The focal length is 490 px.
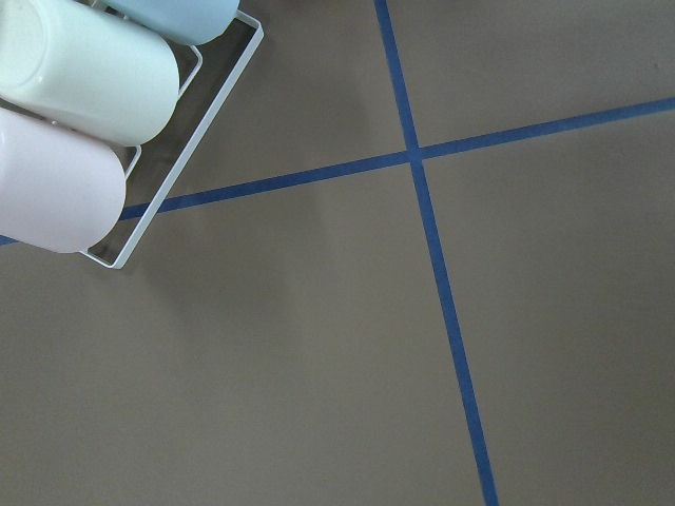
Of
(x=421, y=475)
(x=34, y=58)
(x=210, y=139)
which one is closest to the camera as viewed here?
(x=34, y=58)

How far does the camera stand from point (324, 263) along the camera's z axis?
38.1cm

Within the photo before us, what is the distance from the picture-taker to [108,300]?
0.382 meters

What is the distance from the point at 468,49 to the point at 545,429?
0.989ft

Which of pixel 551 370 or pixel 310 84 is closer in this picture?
pixel 551 370

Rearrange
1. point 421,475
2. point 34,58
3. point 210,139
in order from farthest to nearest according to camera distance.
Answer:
point 210,139 > point 421,475 > point 34,58

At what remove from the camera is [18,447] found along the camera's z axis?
1.224 feet

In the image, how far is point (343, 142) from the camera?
1.280 feet

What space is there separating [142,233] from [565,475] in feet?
1.211

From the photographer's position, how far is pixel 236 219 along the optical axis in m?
0.386

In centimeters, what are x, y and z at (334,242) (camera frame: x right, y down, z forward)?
(-0.2, -1.0, 38.2)

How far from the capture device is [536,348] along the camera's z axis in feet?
1.215

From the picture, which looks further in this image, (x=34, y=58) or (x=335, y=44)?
(x=335, y=44)

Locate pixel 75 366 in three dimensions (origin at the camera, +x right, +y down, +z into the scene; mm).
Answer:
(-203, 85, 378)

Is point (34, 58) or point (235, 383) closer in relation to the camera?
point (34, 58)

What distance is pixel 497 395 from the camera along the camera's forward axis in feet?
1.206

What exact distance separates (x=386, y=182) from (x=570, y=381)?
0.204m

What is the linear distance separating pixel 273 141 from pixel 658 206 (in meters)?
0.304

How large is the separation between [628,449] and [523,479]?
0.080 meters

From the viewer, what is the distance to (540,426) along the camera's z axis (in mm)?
364

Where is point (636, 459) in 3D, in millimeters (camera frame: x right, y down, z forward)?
(220, 150, 360)

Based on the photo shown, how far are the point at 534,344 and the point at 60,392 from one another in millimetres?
363

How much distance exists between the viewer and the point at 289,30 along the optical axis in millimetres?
401
